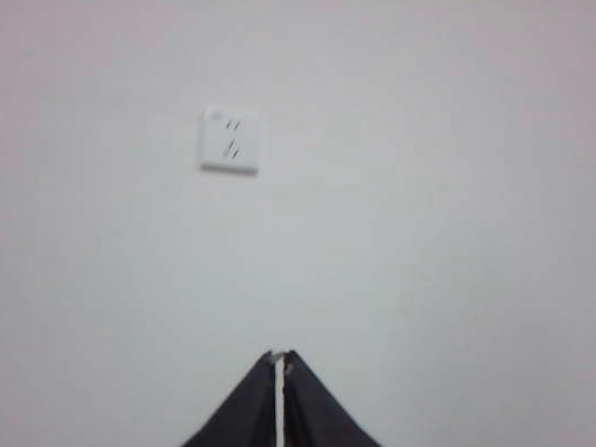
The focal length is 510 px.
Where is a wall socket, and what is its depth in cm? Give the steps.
Position in the image: (229, 141)
Edge pixels: (198, 137), (259, 144)
Size in the image = √((259 - 198)² + (144 - 137)²) = 61 px
True size ≈ 9.0 cm
Distance from the camera = focal length × true size / size in the image = 510 × 9.0 / 61 = 75.2 cm
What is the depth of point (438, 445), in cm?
81.8
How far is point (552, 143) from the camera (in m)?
0.834
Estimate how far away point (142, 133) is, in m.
0.730
